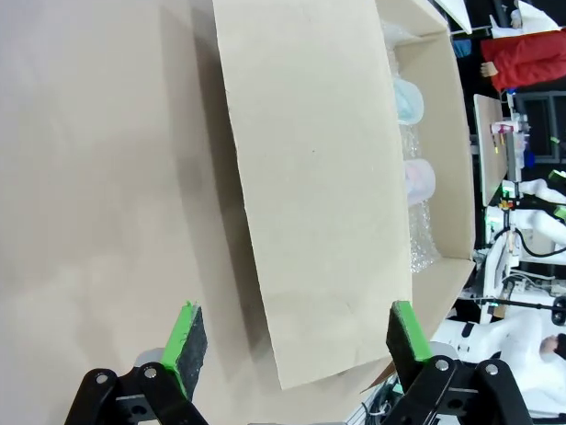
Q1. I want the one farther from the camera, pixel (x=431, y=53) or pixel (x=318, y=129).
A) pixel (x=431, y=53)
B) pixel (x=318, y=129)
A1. A) pixel (x=431, y=53)

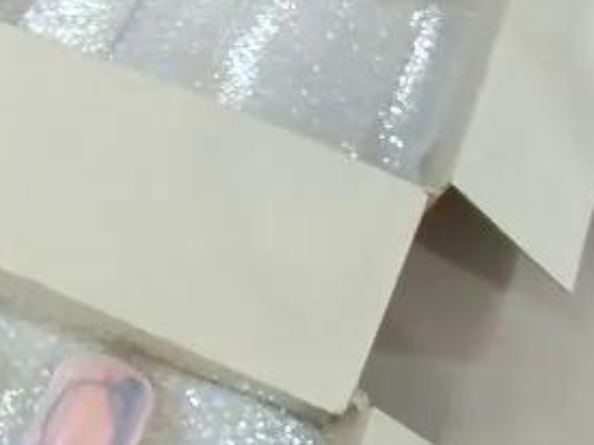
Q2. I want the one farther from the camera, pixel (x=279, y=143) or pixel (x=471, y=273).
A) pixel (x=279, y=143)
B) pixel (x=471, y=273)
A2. B) pixel (x=471, y=273)

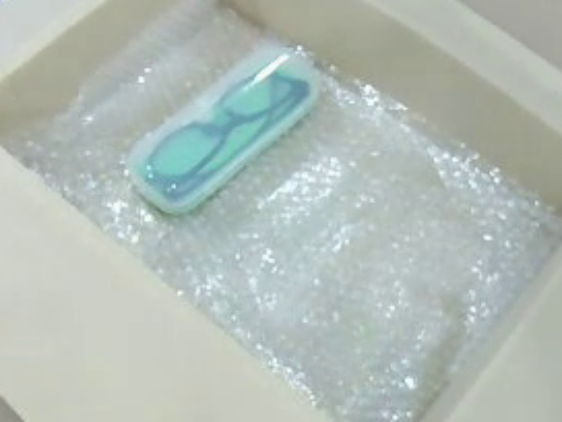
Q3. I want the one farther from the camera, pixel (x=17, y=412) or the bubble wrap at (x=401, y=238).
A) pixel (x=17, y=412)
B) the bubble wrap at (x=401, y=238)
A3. B) the bubble wrap at (x=401, y=238)

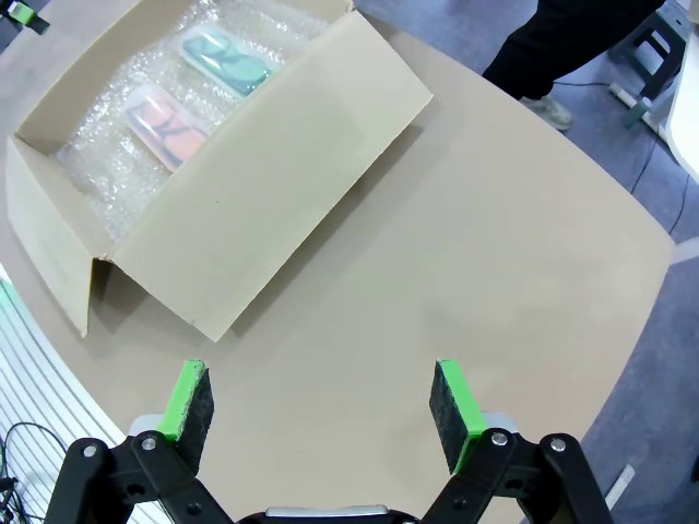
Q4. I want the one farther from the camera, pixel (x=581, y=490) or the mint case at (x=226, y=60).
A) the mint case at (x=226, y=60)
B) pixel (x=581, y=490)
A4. A) the mint case at (x=226, y=60)

